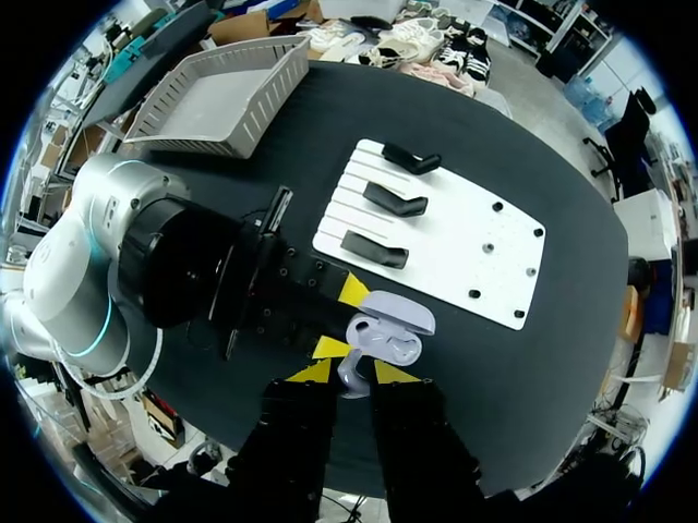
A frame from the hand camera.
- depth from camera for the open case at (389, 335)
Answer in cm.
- Approximately 13.8 centimeters.
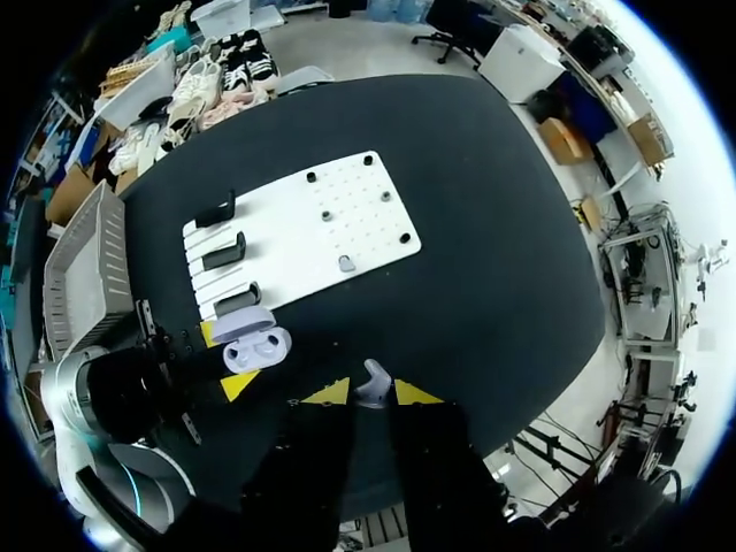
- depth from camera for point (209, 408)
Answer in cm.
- Approximately 25.1 centimeters.
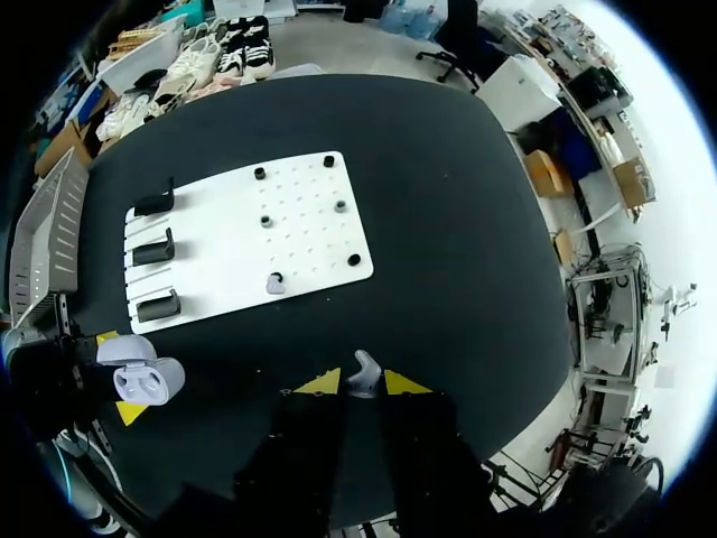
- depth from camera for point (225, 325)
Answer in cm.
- Approximately 21.3 centimeters.
